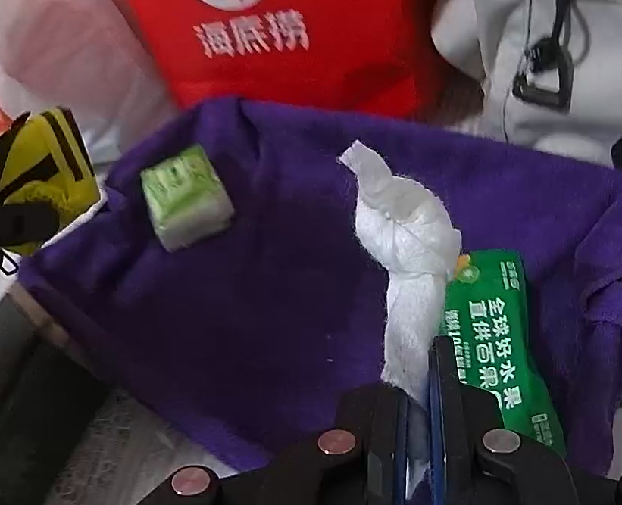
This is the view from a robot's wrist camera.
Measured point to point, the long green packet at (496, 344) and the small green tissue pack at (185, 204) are 20.7 cm apart.
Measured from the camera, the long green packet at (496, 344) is 19.5 cm away.
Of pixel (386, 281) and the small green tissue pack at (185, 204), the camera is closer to pixel (386, 281).
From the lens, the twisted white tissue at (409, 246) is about 13.0 cm away.
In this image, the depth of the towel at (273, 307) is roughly 26.2 cm.
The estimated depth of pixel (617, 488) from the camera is 5.5 cm.
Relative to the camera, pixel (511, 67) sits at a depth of 22.5 cm.
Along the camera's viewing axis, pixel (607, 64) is 17.8 cm out.
